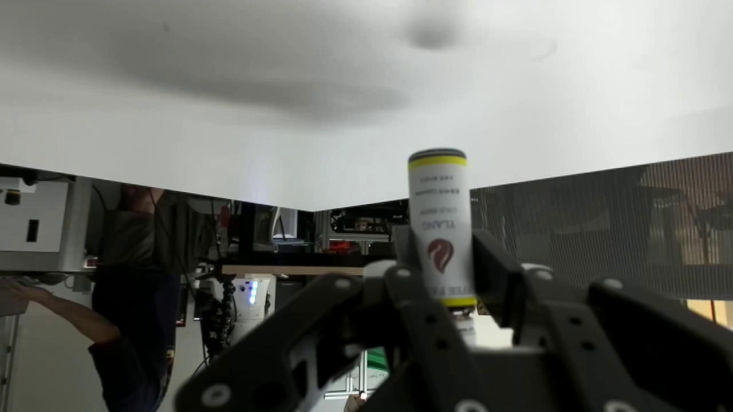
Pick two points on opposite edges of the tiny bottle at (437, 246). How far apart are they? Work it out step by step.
Real size: about 2.0 cm
Edge pixels: (417, 248), (471, 245)
Size in pixels = sqrt((471 - 417)^2 + (248 - 245)^2) = 54 px
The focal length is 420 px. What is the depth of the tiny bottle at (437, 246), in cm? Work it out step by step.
Depth = focal length * real size / size in pixels = 420 * 2.0 / 54 = 15.6 cm
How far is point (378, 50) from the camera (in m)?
0.149
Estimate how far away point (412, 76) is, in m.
0.168
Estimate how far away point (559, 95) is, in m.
0.185
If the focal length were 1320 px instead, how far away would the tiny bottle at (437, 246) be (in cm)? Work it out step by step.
Depth = focal length * real size / size in pixels = 1320 * 2.0 / 54 = 48.9 cm
